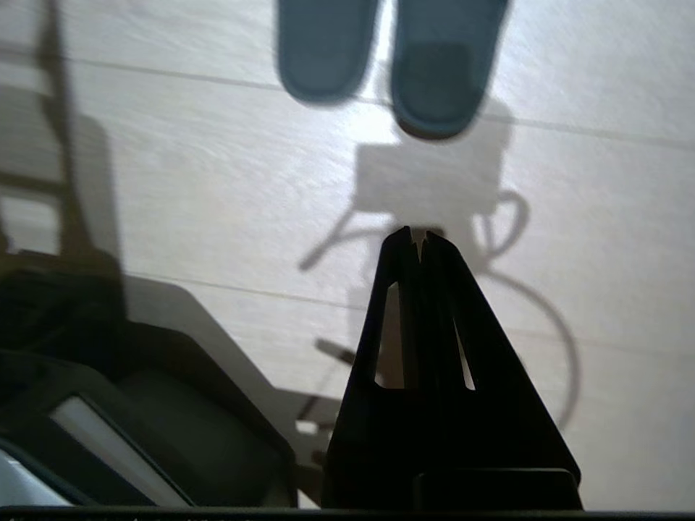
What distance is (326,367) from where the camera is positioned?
19.34 inches

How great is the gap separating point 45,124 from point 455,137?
380 mm

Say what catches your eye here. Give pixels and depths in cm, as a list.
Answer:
- slippers (438, 68): 36.1 cm

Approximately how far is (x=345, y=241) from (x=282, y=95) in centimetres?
14.1

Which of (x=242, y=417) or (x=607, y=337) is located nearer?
(x=607, y=337)

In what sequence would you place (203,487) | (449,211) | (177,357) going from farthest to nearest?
(177,357)
(449,211)
(203,487)

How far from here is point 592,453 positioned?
0.475 m

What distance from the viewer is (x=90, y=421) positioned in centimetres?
30.1

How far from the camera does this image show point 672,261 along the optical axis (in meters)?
0.404

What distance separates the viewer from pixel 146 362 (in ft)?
1.717

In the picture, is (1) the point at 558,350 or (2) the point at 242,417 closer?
(1) the point at 558,350

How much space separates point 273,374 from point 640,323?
0.373m

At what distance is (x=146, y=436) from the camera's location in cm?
32.7

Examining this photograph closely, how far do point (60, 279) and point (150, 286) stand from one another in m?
0.081

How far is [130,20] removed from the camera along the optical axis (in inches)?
16.28

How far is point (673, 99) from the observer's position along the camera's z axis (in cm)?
36.5

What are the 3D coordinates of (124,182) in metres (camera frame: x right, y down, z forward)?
(-0.212, -0.074, 0.461)

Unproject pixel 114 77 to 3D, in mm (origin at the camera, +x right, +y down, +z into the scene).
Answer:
(-207, -164, 431)
